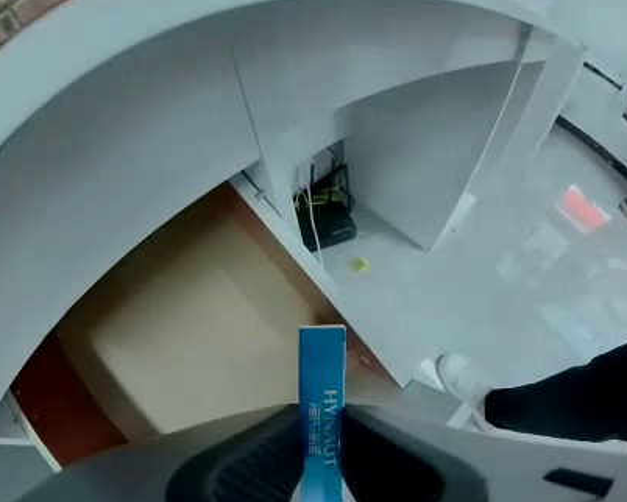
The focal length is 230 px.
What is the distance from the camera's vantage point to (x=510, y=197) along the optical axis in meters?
1.08

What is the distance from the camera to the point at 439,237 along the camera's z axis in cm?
81.5

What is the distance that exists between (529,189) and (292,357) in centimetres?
164.6

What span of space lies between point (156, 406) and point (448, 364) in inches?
33.08

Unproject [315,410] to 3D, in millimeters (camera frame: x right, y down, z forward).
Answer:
(1, 72, 91)

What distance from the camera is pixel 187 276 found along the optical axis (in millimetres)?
269

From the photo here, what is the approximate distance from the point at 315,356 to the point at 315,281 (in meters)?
0.09

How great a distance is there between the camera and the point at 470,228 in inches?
38.79

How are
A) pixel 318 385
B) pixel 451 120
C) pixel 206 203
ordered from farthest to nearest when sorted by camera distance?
pixel 451 120 > pixel 206 203 > pixel 318 385

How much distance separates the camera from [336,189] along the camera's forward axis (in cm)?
109.8

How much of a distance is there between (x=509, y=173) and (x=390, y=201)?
3.142 ft

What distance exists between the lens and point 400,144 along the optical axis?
2.364 ft

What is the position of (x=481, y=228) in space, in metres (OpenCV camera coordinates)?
(0.782, -0.132, 0.981)

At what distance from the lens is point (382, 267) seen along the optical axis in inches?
35.94

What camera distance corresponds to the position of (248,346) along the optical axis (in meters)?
0.26

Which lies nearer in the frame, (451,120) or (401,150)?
(451,120)

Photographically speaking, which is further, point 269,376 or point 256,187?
point 269,376

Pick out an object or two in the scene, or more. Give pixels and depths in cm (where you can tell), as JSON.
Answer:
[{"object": "white desk", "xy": [133, 98]}, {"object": "slim blue box", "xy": [322, 392], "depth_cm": 9.4}, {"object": "open drawer", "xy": [172, 334], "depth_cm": 25.0}]
